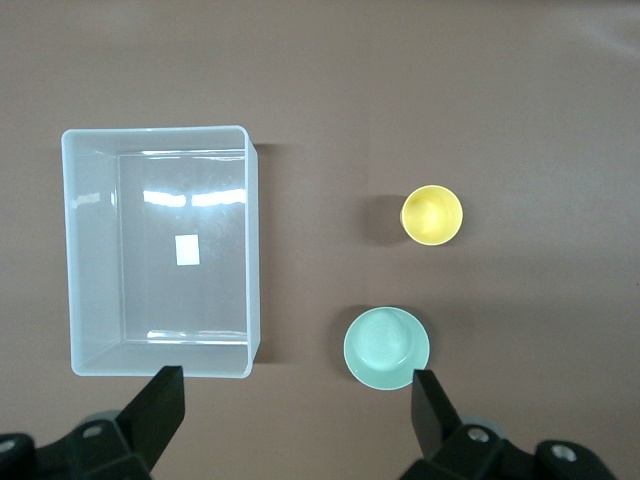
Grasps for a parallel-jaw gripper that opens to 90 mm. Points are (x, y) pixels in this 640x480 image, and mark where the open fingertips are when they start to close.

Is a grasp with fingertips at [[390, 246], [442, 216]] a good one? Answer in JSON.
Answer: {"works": false, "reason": "finger_hits_object"}

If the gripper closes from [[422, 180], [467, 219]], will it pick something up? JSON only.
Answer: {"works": true}

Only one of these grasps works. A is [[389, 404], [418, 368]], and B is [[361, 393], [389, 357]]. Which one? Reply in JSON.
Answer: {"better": "B", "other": "slips"}

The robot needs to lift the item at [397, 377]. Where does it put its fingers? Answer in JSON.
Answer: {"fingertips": [[361, 390], [380, 357]]}

